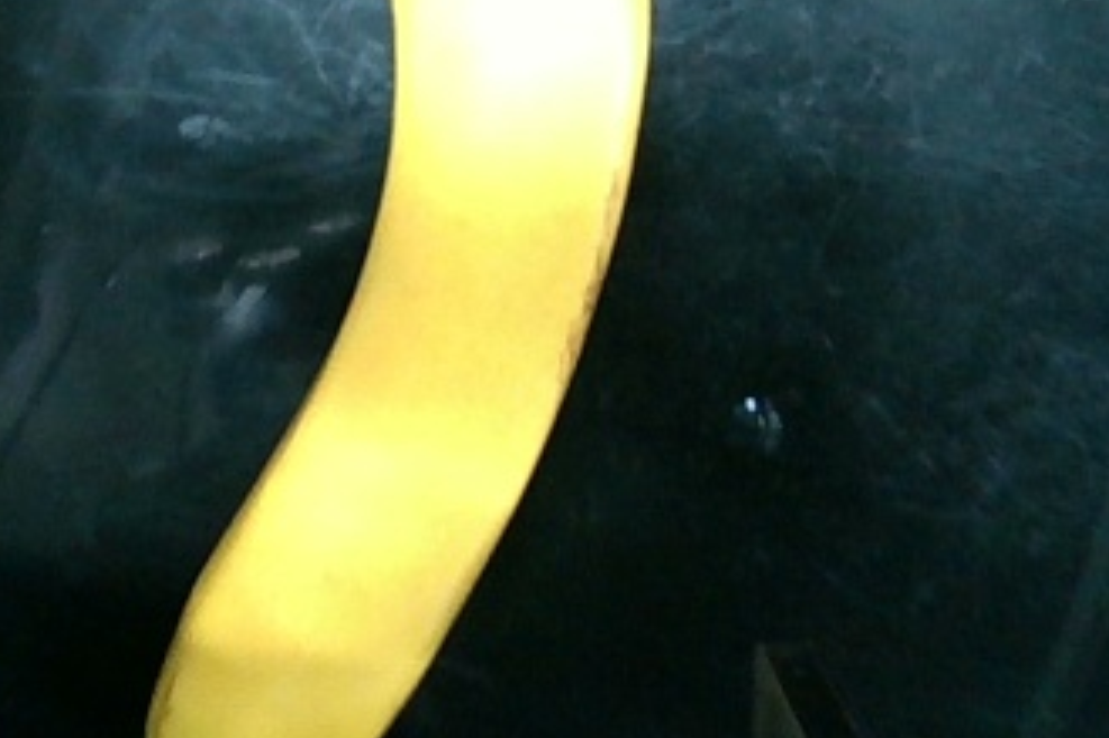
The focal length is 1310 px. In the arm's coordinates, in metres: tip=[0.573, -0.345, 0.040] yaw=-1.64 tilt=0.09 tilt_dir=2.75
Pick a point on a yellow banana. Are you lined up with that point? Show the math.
Yellow banana: at (487, 139)
Where the gripper would land: (384, 635)
Gap right in the picture: about 0.014 m
Gap up in the picture: about 0.067 m
Picture right, in the arm's axes = (cos(yaw), sin(yaw)) = (cos(-1.64), sin(-1.64)) = (-0.069, -0.998)
Picture up, in the arm's axes = (-sin(yaw), cos(yaw)) = (0.998, -0.069)
Move = gap right * picture right + gap up * picture up = 0.014 * (-0.069, -0.998) + 0.067 * (0.998, -0.069) = (0.066, -0.019) m
Goal = tip + move = (0.573, -0.345) + (0.066, -0.019) = (0.639, -0.364) m
Distance to move = sqrt(0.066^2 + (-0.019)^2) = 0.069 m
Lined up (within 0.02 m)? 0.069 >= 0.02, so no
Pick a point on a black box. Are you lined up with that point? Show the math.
Black box: at (992, 304)
Where the gripper would land: (384, 635)
Gap right in the picture: about 0.093 m
Gap up in the picture: about 0.035 m
Picture right, in the arm's axes = (cos(yaw), sin(yaw)) = (cos(-1.64), sin(-1.64)) = (-0.069, -0.998)
Picture up, in the arm's axes = (-sin(yaw), cos(yaw)) = (0.998, -0.069)
Move = gap right * picture right + gap up * picture up = 0.093 * (-0.069, -0.998) + 0.035 * (0.998, -0.069) = (0.029, -0.095) m
Goal = tip + move = (0.573, -0.345) + (0.029, -0.095) = (0.602, -0.440) m
Distance to move = sqrt(0.029^2 + (-0.095)^2) = 0.099 m
Lined up (within 0.02 m)? 0.099 >= 0.02, so no
